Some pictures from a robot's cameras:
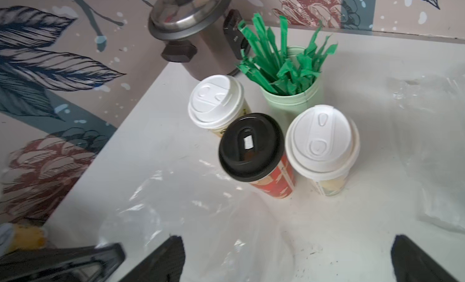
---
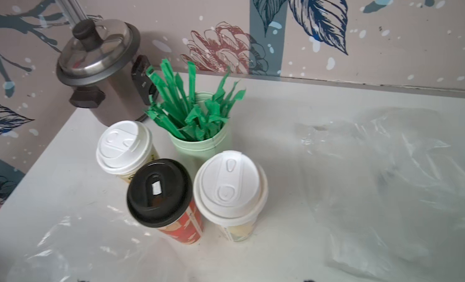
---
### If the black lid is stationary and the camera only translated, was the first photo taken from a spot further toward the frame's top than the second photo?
no

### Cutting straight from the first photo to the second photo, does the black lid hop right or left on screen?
left

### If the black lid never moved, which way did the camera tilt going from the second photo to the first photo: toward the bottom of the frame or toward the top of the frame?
toward the bottom of the frame

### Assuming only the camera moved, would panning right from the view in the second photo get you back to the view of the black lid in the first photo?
no

